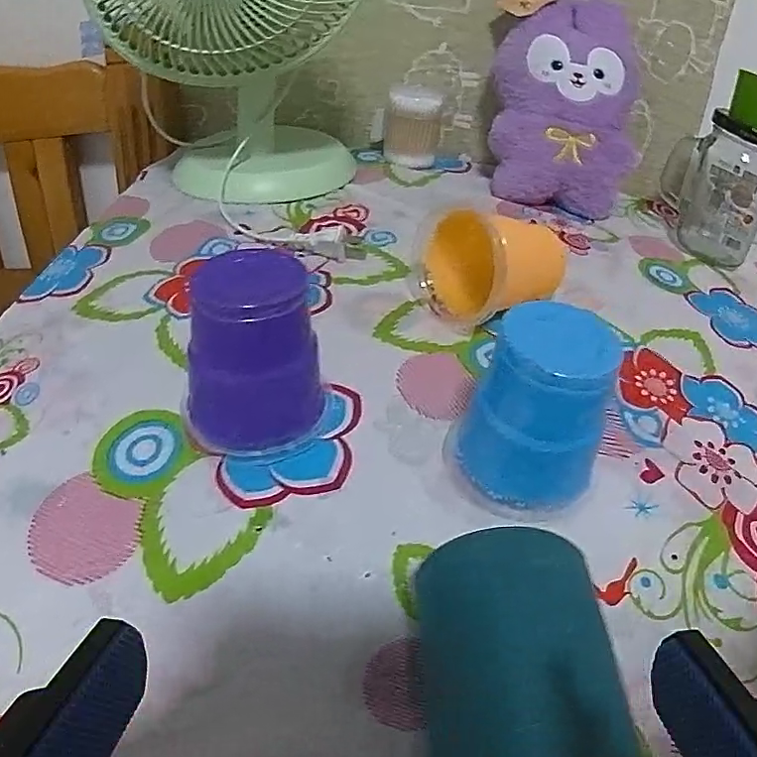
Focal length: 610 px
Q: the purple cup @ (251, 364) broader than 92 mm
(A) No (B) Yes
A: A
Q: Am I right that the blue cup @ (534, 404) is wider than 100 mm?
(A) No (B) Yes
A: A
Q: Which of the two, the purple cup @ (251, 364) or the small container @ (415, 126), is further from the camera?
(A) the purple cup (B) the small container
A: B
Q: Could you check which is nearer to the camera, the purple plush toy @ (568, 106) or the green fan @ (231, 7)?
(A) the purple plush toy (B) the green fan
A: B
